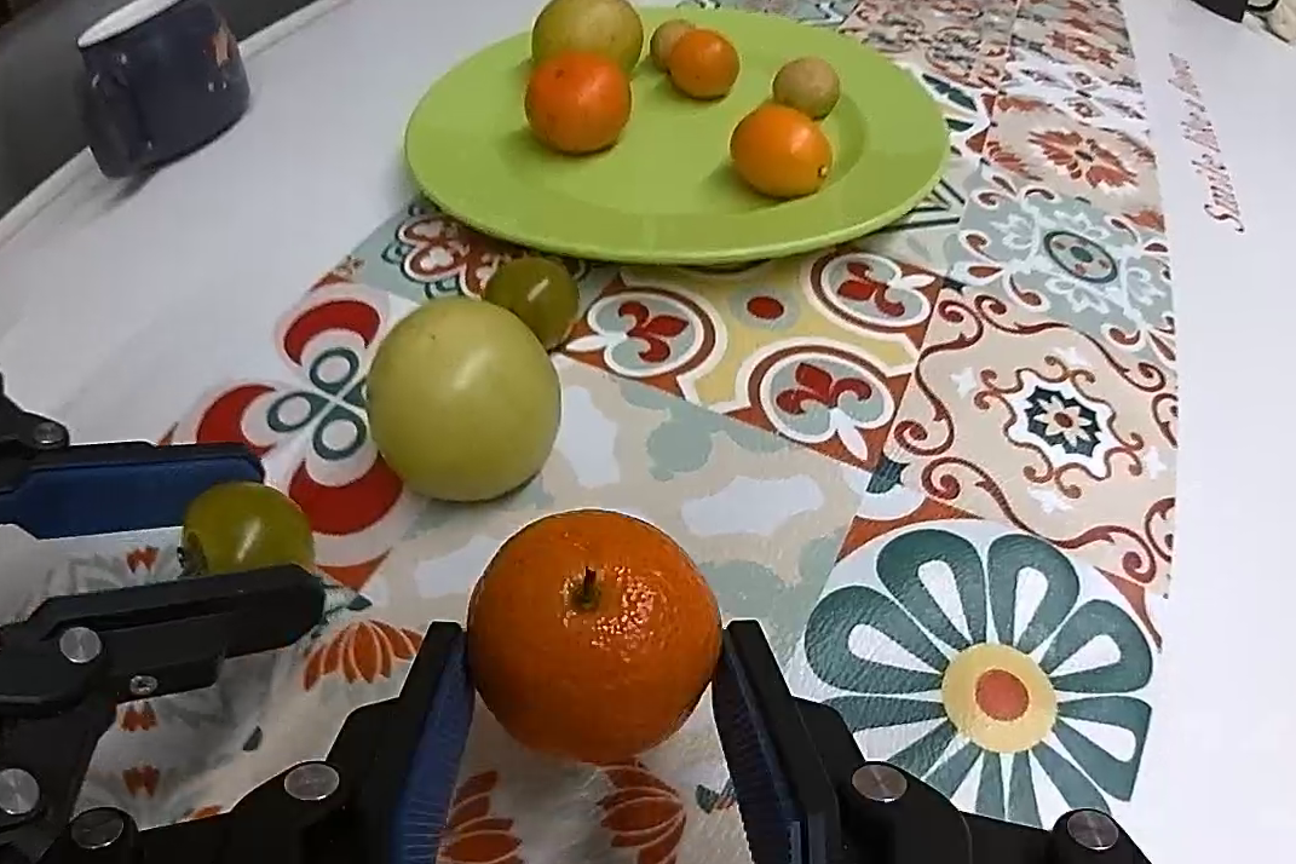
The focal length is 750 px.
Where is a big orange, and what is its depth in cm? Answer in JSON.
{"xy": [592, 621], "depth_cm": 9.9}
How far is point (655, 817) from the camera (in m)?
0.137
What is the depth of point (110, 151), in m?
0.296
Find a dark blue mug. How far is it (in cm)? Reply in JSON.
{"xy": [168, 85], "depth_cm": 30.5}
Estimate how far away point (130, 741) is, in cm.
15.1
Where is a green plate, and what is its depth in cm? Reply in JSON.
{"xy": [666, 195], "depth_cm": 25.5}
